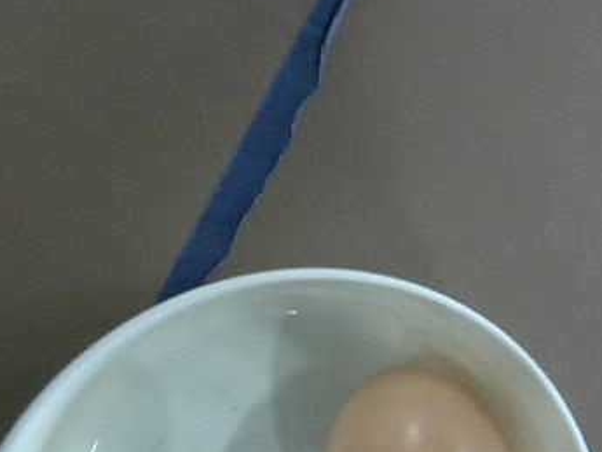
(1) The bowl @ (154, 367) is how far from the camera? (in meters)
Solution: Approximately 0.19 meters.
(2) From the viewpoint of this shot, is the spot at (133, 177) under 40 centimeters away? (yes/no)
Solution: Yes
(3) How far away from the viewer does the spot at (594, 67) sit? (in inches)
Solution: Around 8 inches.
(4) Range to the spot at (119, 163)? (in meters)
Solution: Depth: 0.19 meters.
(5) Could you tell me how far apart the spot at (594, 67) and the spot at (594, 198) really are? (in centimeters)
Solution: It's about 3 centimeters.
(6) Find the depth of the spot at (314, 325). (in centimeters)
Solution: Roughly 19 centimeters.
